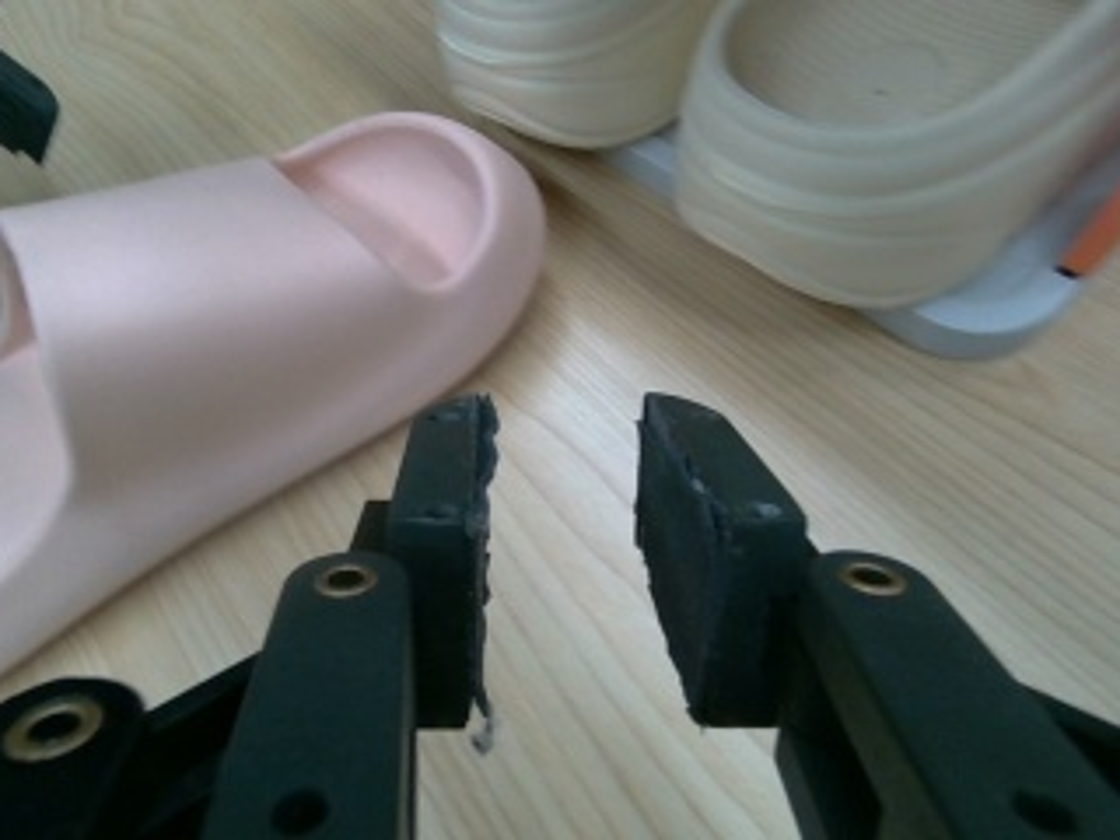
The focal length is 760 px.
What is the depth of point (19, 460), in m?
0.216
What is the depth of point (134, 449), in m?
0.193
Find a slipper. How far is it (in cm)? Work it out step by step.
Location: (253, 302)
Endpoints: (4, 215), (201, 529)
Span in the image = sqrt((201 - 4)^2 + (529 - 215)^2) = 371 px
True span: about 9.3 cm
Depth = focal length * true span / span in the image = 760 * 9.3 / 371 = 19.1 cm
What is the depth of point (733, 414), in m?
0.204
